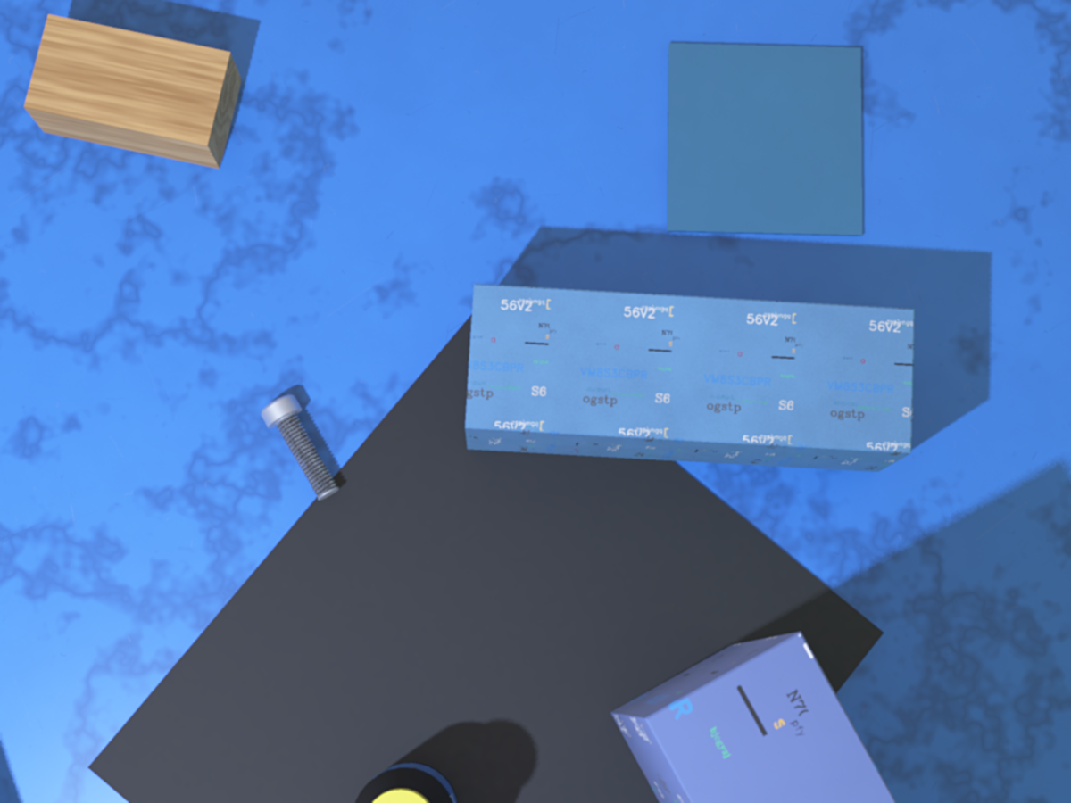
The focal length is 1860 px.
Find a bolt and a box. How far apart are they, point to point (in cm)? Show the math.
Bolt: pixel (299, 443), depth ≈ 90.0 cm
Box: pixel (690, 378), depth ≈ 84.6 cm
Gap in the image plane ≈ 18.7 cm
Depth gap = 90.0 − 84.6 = 5.4 cm
Total distance = √(gap in the image plane² + depth gap²) = √(18.7² + 5.4²) = 19.5 cm
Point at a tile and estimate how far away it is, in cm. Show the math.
Location: (764, 140)
Edges: (667, 137), (860, 141)
Size in pixels = √((860 − 667)² + (141 − 137)²) = 193 px
Actual size ≈ 9.8 cm
Distance from the camera = focal length × actual size ÷ size in pixels = 1860 × 9.8 ÷ 193 = 94.4 cm
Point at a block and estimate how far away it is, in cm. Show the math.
Location: (133, 91)
Edges: (33, 70), (233, 112)
Size in pixels = √((233 − 33)² + (112 − 70)²) = 204 px
Actual size ≈ 9.7 cm
Distance from the camera = focal length × actual size ÷ size in pixels = 1860 × 9.7 ÷ 204 = 88.4 cm
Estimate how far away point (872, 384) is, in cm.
84.7
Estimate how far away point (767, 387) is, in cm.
84.6
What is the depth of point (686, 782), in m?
0.688
